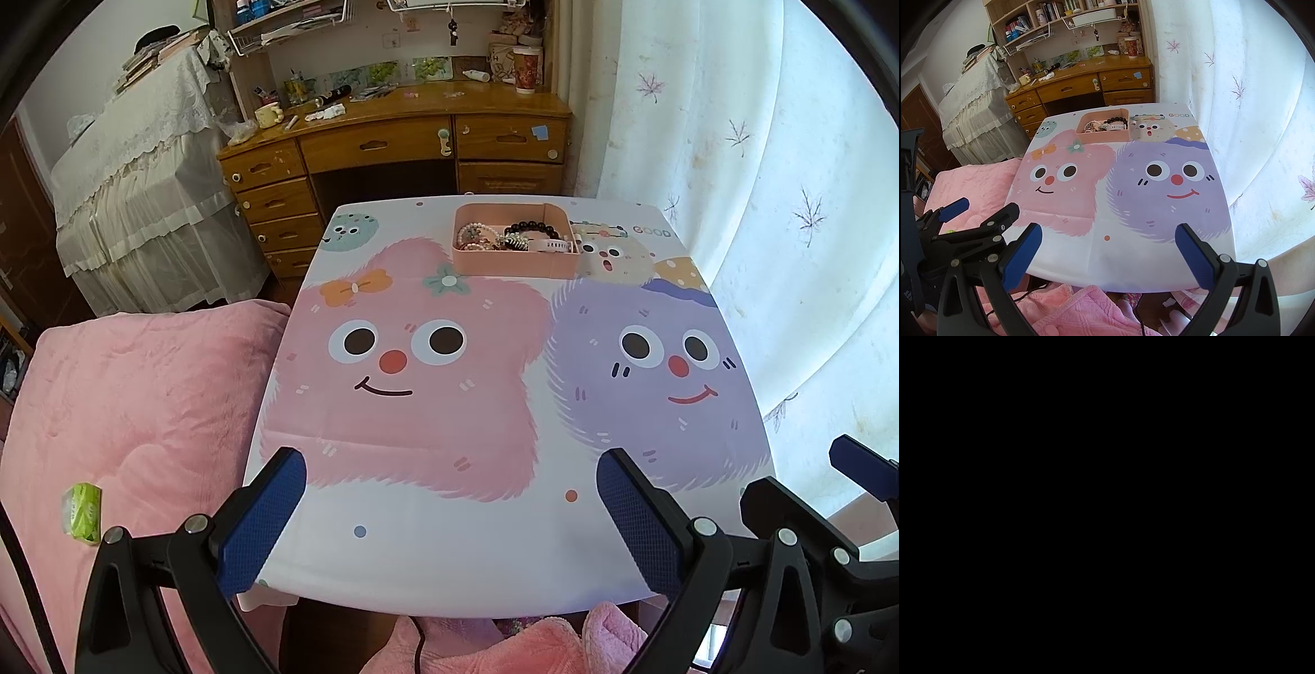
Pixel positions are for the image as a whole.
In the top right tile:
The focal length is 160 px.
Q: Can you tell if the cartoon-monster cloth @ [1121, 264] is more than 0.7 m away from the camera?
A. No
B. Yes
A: A
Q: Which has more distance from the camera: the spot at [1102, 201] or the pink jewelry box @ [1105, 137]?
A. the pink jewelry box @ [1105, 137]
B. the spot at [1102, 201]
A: A
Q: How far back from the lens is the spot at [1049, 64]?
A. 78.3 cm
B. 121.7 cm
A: B
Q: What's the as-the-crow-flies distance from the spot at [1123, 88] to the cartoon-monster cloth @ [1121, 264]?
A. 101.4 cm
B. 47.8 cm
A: A
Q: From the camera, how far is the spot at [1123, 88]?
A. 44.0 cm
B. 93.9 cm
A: B
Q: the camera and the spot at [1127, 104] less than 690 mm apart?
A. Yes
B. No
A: B
